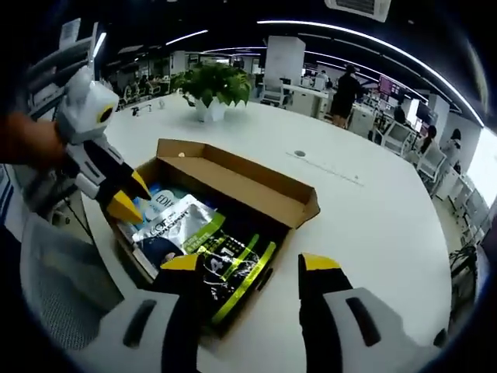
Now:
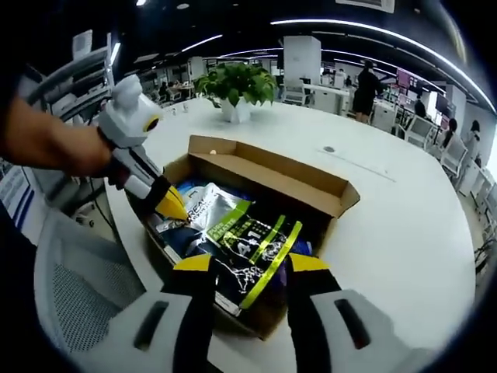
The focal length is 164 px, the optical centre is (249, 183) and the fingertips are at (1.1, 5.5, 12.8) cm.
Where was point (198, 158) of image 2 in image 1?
[165, 162]
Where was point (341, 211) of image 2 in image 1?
[300, 222]
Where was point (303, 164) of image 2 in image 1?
[269, 170]
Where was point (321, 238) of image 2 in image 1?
[276, 252]
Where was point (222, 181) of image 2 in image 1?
[191, 187]
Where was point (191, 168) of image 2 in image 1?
[159, 171]
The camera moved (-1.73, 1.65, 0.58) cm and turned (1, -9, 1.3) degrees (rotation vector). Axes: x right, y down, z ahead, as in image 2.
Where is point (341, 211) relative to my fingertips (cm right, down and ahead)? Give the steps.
In image 1: (300, 222)
Lens distortion: too large to triangulate
Depth ≈ 18.6 cm
Right of the camera ≈ 11.9 cm
Down from the camera ≈ 3.6 cm
Offset = (right, down, depth) - fingertips = (11.9, 3.6, 18.6) - (1.1, 5.5, 12.8) = (10.8, -1.9, 5.8) cm
Between the fingers? no
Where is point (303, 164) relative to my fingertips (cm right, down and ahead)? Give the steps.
In image 1: (269, 170)
Lens distortion: small
Without the rotation = (269, 170) rotated by (-1, 9, -1.3) degrees = (296, 172)
Disparity in y = 172 - 164 = 8 px, too small to triangulate
Depth ≈ 33.9 cm
Right of the camera ≈ 11.7 cm
Down from the camera ≈ -4.2 cm
Offset = (right, down, depth) - fingertips = (11.7, -4.2, 33.9) - (1.1, 5.5, 12.8) = (10.6, -9.7, 21.1) cm
Between the fingers? no
